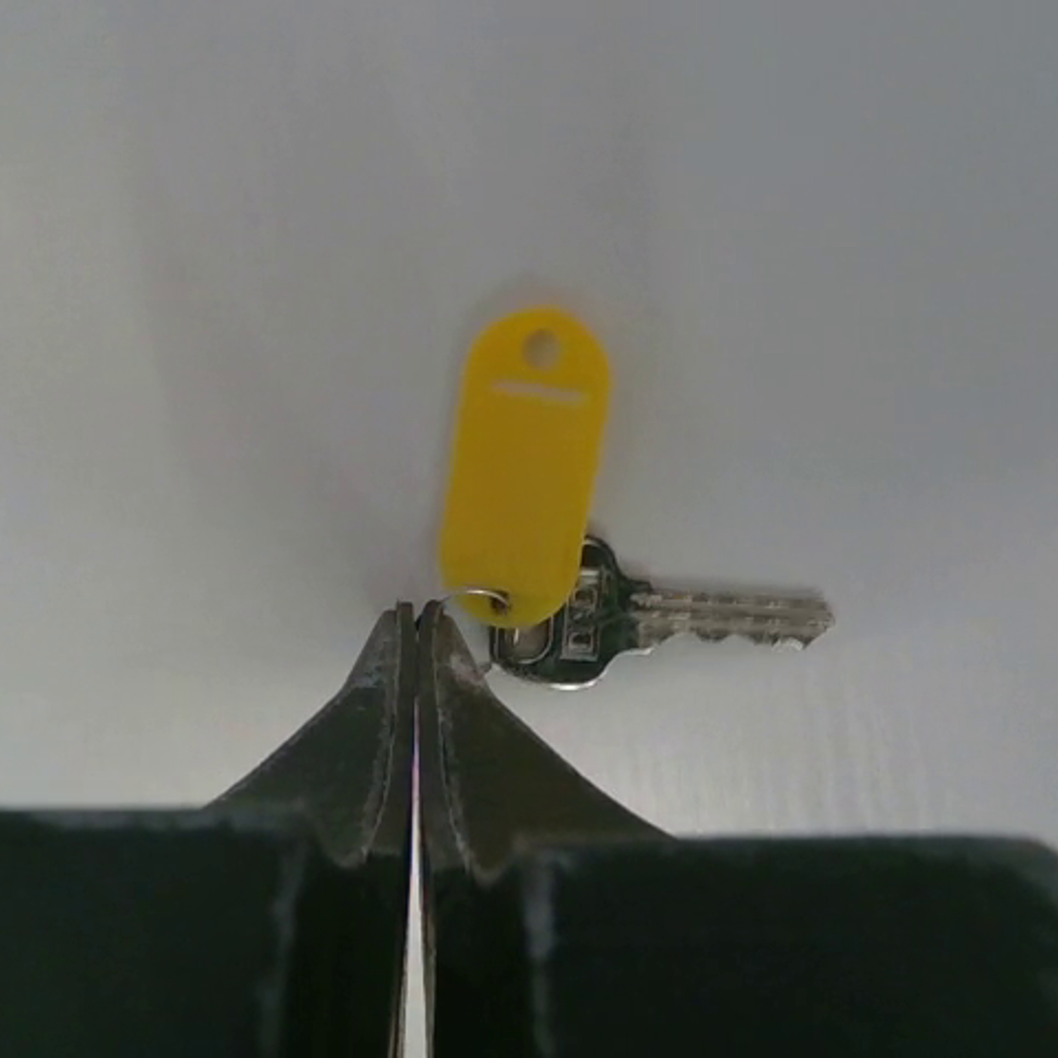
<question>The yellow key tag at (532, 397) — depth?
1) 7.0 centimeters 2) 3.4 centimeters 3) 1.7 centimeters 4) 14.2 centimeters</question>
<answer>4</answer>
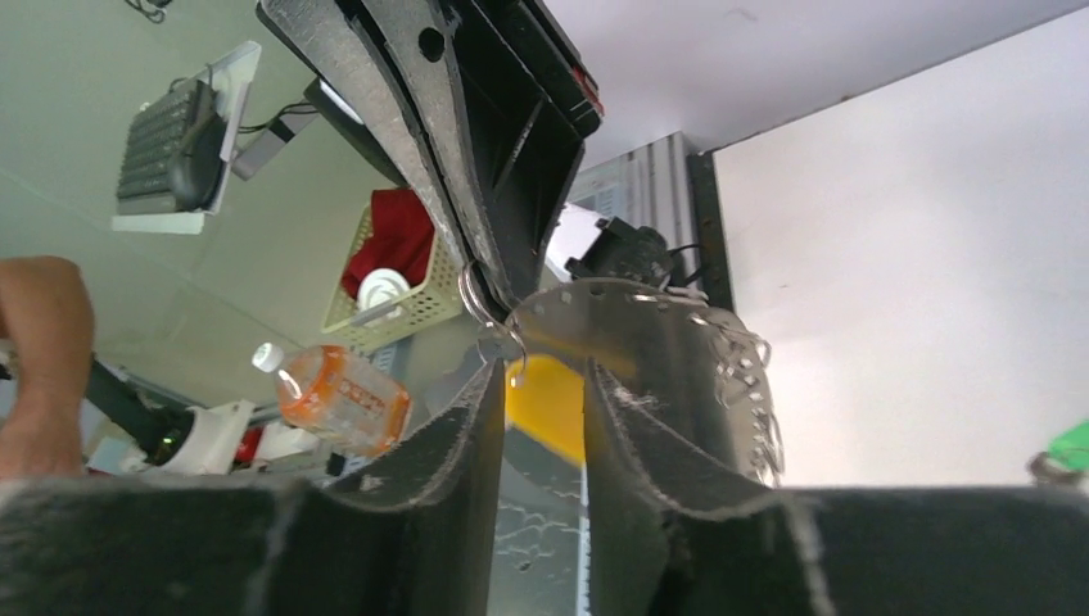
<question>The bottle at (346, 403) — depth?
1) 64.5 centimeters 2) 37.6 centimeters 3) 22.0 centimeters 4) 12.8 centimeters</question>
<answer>1</answer>
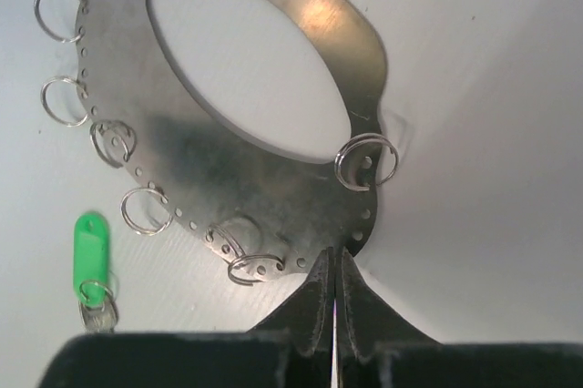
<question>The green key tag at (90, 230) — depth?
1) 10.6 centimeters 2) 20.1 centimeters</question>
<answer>2</answer>
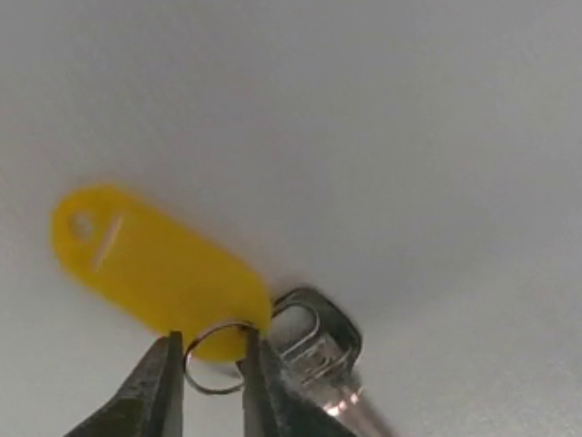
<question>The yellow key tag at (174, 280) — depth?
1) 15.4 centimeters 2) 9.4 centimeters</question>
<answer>1</answer>
